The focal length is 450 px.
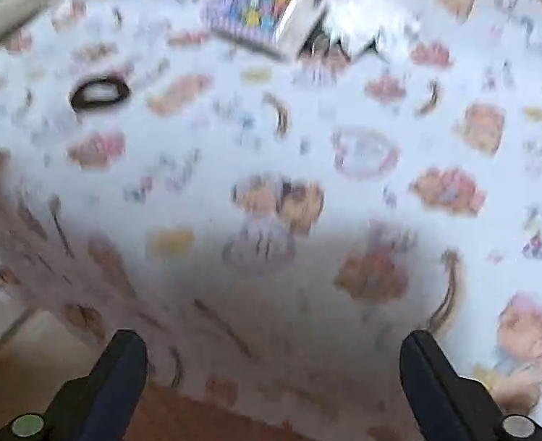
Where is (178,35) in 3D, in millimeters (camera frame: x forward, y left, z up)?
(300, 68, 135)

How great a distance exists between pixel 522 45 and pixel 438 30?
5.9cm

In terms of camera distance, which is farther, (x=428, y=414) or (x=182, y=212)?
(x=182, y=212)

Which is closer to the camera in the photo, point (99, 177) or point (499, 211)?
point (499, 211)

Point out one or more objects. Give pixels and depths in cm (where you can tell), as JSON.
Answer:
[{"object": "cartoon-print cloth", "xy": [456, 137], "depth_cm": 20.4}, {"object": "small colourful box", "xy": [260, 3], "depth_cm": 24.9}, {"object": "clear wrapper", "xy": [362, 22]}, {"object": "black hair tie", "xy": [100, 92]}]

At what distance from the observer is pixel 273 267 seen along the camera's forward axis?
0.510 ft

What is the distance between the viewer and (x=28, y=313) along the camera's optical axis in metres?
0.587

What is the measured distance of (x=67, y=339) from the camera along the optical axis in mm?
590

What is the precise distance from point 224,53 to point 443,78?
5.51 inches

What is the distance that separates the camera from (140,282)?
0.171 meters

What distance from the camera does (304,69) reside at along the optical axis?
25.5cm

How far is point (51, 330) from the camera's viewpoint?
0.599 metres

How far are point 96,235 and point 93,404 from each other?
0.108m

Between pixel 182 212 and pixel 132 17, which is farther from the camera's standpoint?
pixel 132 17

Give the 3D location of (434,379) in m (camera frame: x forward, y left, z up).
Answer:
(0.088, -0.036, -0.035)

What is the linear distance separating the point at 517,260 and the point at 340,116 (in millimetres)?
112

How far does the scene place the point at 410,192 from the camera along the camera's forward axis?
17.9cm

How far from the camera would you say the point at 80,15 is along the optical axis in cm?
35.3
